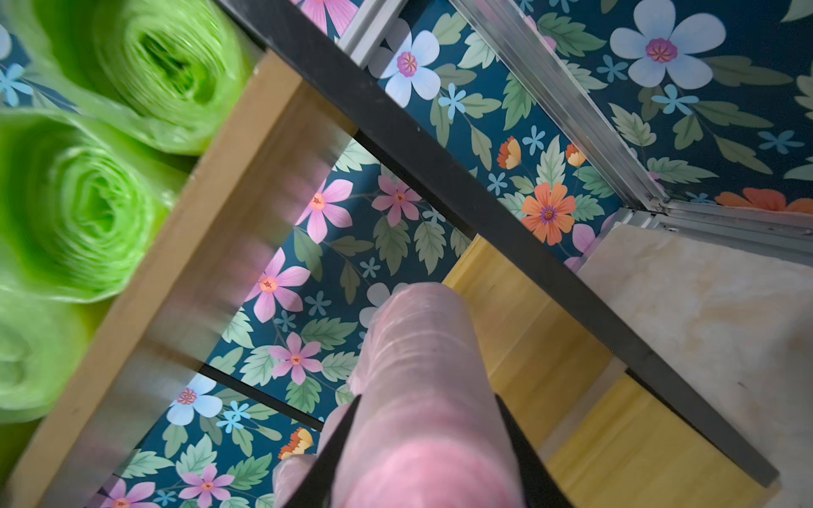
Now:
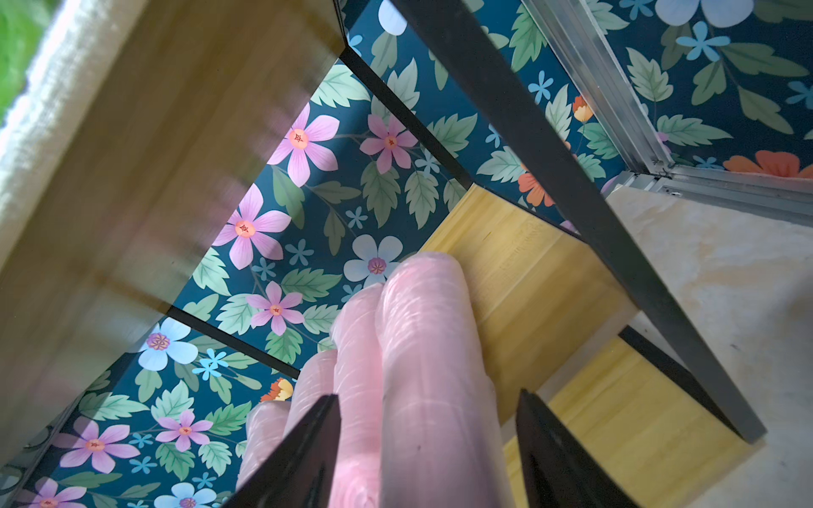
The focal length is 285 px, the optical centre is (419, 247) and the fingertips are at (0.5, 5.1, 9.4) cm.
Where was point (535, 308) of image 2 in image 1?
[537, 362]
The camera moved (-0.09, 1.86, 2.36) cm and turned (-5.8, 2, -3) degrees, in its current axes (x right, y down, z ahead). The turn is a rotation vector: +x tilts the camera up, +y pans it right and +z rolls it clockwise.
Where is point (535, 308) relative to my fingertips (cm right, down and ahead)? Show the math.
In image 1: (537, 362)
Lens distortion: small, but non-square pixels can throw off triangulation
Estimated depth ≈ 14.7 cm
Right of the camera ≈ 6.0 cm
Down from the camera ≈ 2.9 cm
From the fingertips = (right, down, depth) - fingertips = (6.0, 2.9, 14.7) - (0.5, 5.1, 9.4) = (5.5, -2.2, 5.3) cm
Would the fingertips close on that exact spot? no
